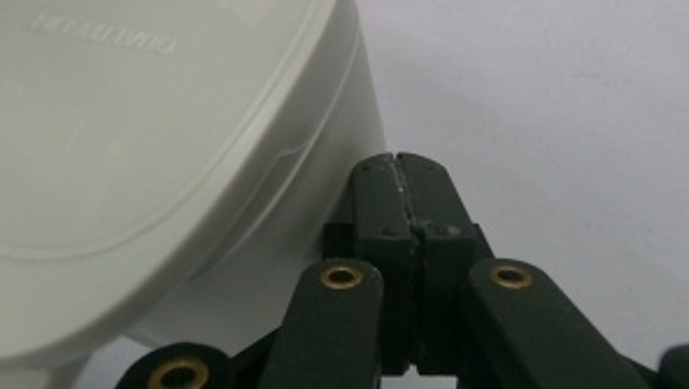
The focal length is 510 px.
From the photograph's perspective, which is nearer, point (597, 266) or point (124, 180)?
point (124, 180)

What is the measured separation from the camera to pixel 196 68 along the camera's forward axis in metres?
0.085

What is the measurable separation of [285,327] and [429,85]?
165 mm

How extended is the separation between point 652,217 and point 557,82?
6.4 centimetres

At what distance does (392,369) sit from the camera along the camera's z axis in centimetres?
8.1

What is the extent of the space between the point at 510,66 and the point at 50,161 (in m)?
0.178

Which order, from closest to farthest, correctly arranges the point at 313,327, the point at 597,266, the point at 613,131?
the point at 313,327, the point at 597,266, the point at 613,131

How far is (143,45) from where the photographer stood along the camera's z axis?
89 millimetres

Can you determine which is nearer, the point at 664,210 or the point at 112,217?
the point at 112,217

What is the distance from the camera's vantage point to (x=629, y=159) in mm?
175

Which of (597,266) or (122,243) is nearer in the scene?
(122,243)

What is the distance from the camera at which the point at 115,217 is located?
7.3cm

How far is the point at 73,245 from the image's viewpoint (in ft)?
0.234

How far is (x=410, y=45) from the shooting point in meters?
0.223

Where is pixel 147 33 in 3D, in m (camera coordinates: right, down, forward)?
(-0.036, -0.029, 0.091)

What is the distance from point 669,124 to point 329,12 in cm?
15.1

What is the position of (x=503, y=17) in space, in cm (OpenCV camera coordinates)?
(7.1, -7.9, 22.1)

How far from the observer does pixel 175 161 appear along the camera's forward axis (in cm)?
7.7

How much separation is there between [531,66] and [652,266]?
91mm

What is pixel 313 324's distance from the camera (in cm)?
6.3

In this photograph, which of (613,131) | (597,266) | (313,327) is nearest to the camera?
(313,327)

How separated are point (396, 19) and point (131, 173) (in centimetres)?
18.3

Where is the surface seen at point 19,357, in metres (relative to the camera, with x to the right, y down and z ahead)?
(-0.040, 0.020, 0.064)
